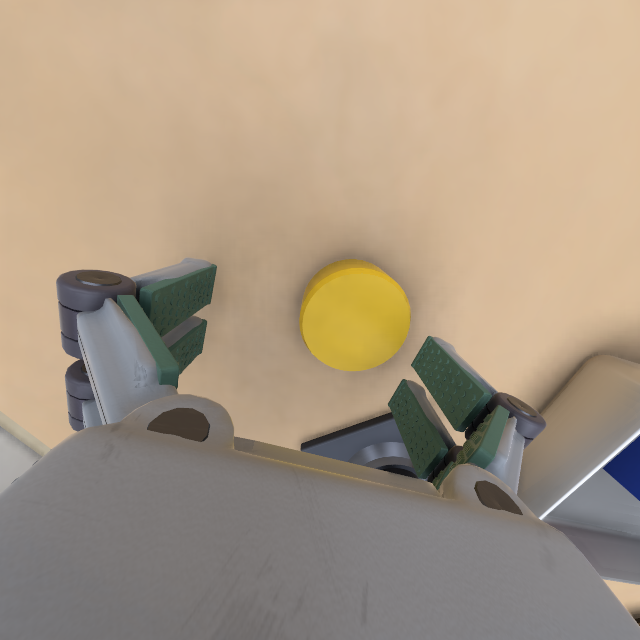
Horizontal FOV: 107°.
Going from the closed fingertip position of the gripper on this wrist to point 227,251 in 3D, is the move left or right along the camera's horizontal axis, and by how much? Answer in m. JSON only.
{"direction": "left", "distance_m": 0.050}

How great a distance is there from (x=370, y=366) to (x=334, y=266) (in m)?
0.059

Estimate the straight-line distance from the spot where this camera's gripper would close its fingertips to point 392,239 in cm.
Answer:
7.4

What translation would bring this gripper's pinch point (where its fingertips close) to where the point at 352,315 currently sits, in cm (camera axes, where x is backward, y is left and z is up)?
(0.8, -2.0, 1.5)

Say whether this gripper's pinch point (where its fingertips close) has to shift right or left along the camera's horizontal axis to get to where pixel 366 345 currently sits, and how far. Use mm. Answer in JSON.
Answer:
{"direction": "right", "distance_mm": 29}

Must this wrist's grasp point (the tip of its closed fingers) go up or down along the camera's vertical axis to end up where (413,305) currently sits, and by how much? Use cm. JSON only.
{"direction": "up", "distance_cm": 2.2}

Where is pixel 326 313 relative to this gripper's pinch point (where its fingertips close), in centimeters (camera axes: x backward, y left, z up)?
(0.8, -0.7, 1.6)

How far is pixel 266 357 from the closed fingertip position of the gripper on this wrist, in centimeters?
5.2

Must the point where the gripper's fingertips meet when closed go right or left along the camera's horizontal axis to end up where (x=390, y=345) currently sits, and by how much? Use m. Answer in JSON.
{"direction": "right", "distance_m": 0.042}

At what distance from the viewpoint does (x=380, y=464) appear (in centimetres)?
18.1

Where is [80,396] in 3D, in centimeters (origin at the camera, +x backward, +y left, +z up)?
(-7.0, 7.1, -2.3)

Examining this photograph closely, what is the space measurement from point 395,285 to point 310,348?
5.5cm

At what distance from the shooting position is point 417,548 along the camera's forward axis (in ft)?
0.097

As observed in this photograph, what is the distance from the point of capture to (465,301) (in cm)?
15.0

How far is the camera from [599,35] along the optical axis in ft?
0.334

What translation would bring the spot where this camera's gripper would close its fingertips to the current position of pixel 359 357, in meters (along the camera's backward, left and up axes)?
(-0.002, -0.025, -0.008)

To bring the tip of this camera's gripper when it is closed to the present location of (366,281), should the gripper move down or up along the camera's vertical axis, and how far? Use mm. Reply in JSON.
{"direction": "up", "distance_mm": 31}

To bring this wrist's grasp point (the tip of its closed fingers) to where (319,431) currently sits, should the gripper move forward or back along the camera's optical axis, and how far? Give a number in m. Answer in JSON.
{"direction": "forward", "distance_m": 0.065}

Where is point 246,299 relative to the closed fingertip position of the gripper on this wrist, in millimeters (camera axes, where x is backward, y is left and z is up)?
(-20, 43, 26)

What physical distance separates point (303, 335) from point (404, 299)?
0.055 m
